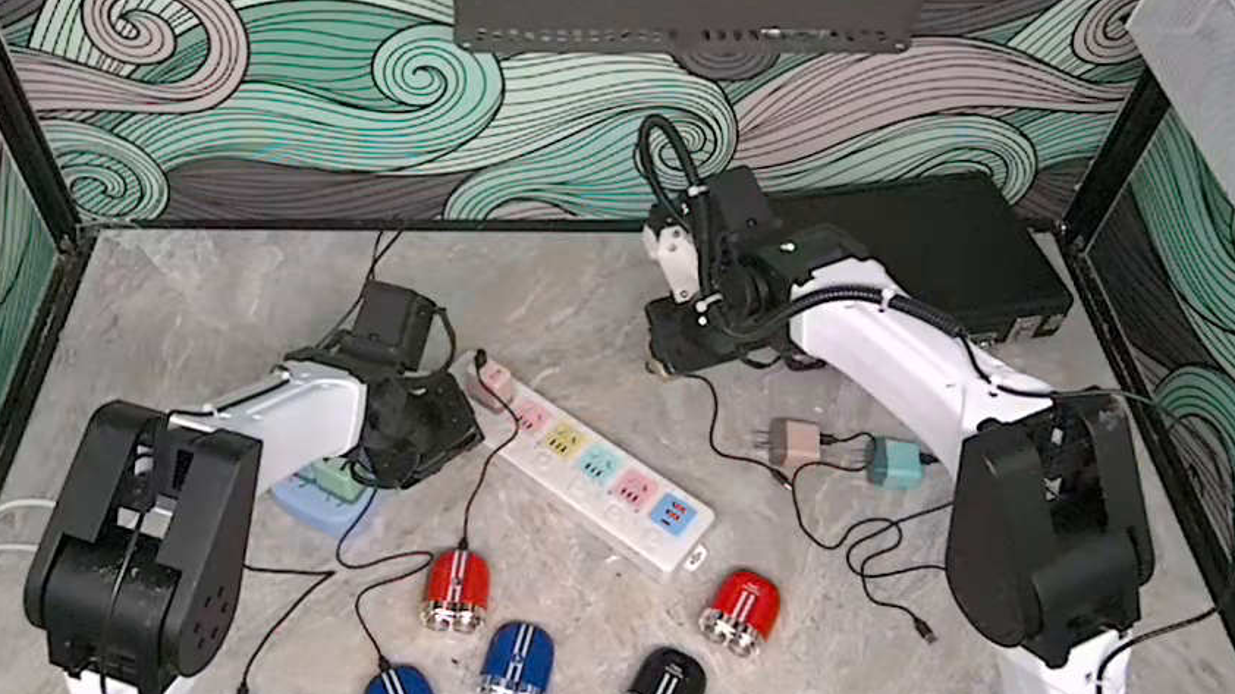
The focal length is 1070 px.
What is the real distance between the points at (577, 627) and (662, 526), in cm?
11.7
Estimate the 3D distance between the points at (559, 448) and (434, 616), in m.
0.198
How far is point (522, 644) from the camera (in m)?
0.882
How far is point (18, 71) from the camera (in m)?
1.118
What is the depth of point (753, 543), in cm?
98.2
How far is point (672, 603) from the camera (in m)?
0.940
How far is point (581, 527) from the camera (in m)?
0.980
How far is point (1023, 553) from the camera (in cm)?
55.7
